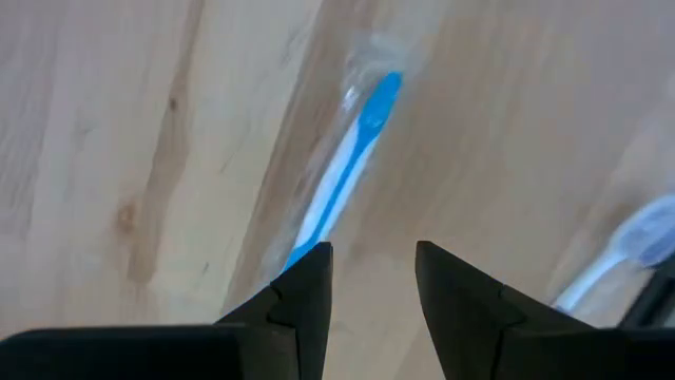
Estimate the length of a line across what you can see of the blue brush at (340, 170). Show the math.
True span ≈ 1.3 cm
Endpoints: (329, 165), (356, 179)
Span in the image = sqrt((356 - 329)^2 + (179 - 165)^2) = 30 px
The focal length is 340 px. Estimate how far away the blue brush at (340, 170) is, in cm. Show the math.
Depth = focal length * true span / span in the image = 340 * 1.3 / 30 = 14.7 cm
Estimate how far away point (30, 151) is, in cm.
14.9
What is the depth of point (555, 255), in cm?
15.6
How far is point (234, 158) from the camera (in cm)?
14.8
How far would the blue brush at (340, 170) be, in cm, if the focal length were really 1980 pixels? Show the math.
Depth = focal length * true span / span in the image = 1980 * 1.3 / 30 = 85.8 cm
